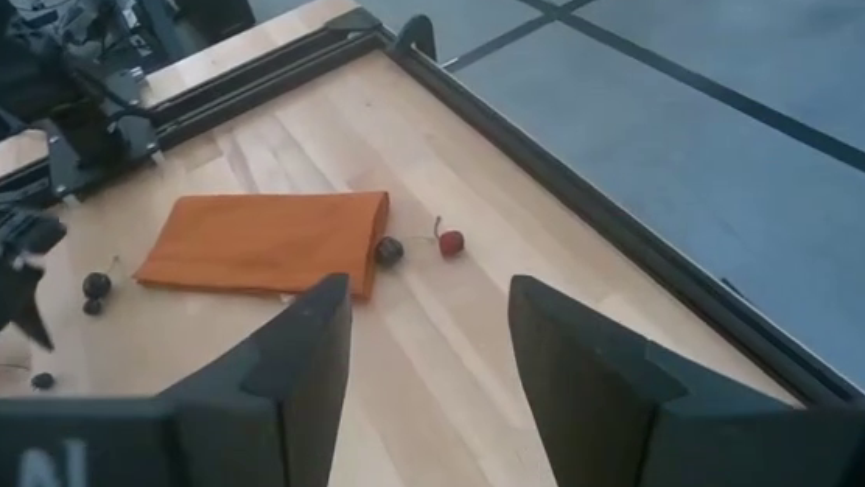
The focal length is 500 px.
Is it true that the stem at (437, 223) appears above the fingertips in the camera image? Yes.
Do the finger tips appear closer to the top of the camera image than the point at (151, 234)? No.
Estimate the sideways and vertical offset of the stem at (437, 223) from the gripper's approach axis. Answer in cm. 4.0 centimeters right / 10.3 centimeters down.
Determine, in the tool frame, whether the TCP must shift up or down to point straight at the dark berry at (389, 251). Down.
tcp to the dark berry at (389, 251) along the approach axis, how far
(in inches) Around 11.9 inches.
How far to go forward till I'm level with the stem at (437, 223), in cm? Around 33.7 centimeters.
